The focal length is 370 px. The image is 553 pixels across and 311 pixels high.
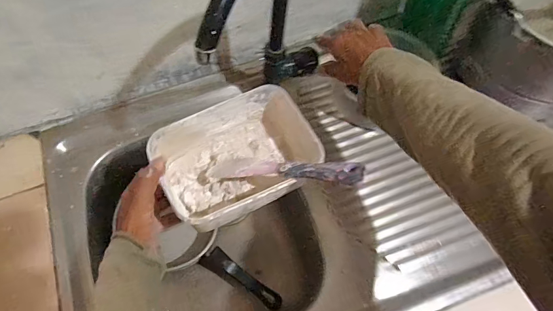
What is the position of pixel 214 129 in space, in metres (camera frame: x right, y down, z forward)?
(-0.090, -0.036, 0.515)

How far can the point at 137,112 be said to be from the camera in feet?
2.14

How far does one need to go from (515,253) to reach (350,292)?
282 mm

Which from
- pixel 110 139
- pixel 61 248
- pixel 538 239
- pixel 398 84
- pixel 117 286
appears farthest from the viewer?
pixel 110 139

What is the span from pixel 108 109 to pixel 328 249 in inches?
18.03

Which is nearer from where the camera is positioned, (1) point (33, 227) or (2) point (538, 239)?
(2) point (538, 239)

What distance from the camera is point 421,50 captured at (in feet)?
2.33

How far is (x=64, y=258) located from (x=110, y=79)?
30.2 cm

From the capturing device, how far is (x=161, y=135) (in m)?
0.46

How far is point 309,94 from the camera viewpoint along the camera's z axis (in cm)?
71.8

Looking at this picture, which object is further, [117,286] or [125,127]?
[125,127]

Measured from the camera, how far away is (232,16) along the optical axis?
0.61 meters

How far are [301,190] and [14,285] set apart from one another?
44.7 centimetres

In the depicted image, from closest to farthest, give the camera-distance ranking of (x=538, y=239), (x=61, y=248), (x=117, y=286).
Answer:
(x=538, y=239) < (x=117, y=286) < (x=61, y=248)

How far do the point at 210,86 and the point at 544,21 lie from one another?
1.908ft

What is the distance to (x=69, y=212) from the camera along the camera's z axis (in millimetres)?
565

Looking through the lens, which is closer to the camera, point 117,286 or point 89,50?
point 117,286

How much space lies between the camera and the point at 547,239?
286 millimetres

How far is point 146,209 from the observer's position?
40.9 cm

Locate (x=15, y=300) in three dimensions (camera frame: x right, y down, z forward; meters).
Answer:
(-0.369, 0.204, 0.481)

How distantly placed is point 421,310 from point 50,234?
0.55 m

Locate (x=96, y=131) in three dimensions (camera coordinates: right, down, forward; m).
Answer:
(-0.326, -0.044, 0.633)

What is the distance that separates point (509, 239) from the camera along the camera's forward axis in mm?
311
